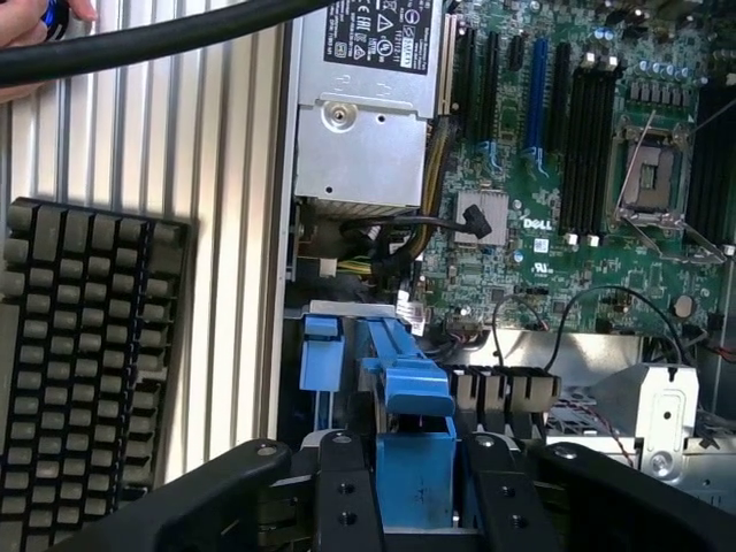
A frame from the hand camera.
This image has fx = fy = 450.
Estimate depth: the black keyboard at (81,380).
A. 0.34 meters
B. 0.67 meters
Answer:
A.
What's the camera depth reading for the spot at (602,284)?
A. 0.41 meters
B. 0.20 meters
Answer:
A.
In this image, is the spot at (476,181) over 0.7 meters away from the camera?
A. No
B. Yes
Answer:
A.
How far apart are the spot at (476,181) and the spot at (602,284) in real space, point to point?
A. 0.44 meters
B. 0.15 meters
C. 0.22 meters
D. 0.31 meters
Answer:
B.
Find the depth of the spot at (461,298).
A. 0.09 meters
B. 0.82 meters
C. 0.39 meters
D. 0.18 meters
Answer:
C.
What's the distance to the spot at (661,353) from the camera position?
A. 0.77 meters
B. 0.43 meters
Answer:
B.
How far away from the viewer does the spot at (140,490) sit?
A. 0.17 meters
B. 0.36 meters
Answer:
B.
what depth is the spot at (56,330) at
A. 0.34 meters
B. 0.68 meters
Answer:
A.
